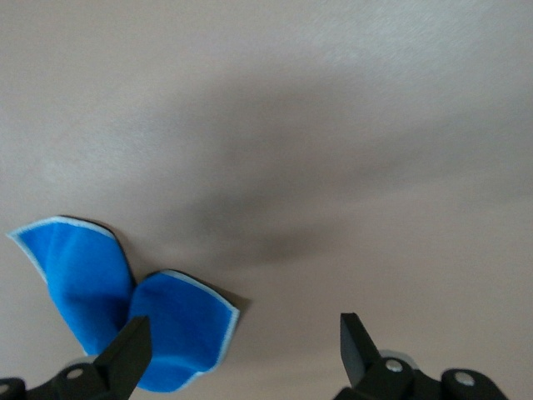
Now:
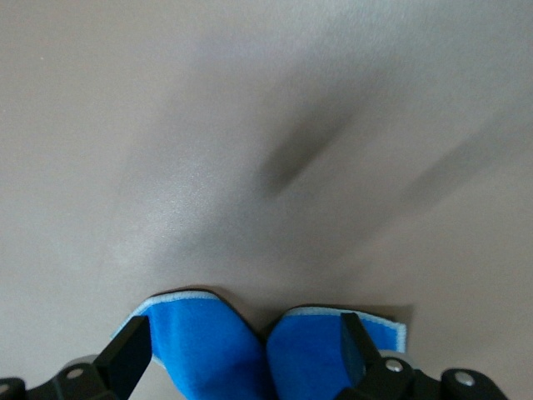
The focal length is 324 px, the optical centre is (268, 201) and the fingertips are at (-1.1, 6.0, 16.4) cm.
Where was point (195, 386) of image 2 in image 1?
[66, 294]
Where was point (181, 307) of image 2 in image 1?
[82, 233]
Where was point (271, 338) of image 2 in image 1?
[142, 285]
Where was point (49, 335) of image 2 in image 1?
out of view
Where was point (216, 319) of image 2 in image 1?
[106, 253]
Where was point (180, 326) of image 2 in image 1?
[74, 247]
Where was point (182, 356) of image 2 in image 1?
[66, 269]
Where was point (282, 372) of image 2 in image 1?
[138, 311]
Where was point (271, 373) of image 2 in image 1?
[130, 309]
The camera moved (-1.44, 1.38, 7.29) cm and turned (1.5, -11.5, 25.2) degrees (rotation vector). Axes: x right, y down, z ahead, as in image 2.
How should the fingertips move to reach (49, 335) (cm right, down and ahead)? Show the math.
Match in image 1: out of view, so can't triangulate
Estimated depth ≈ 30.9 cm
Right of the camera ≈ -21.2 cm
Down from the camera ≈ 13.0 cm
Offset = (right, down, depth) - fingertips = (-21.2, 13.0, 30.9) - (-1.1, 6.0, 16.4) = (-20.1, 7.0, 14.5) cm
Between the fingers? no
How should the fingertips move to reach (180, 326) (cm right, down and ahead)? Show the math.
Match in image 1: (74, 247)
Lens distortion: small, but the point shifts too little to triangulate reliably
Estimated depth ≈ 23.8 cm
Right of the camera = (x - centre x) * depth / focal length = (180 - 268) * 23.8 / 324 = -6.5 cm
Down from the camera = (y - centre y) * depth / focal length = (326 - 201) * 23.8 / 324 = 9.2 cm
Offset = (right, down, depth) - fingertips = (-6.5, 9.2, 23.8) - (-1.1, 6.0, 16.4) = (-5.4, 3.2, 7.4) cm
Between the fingers? no
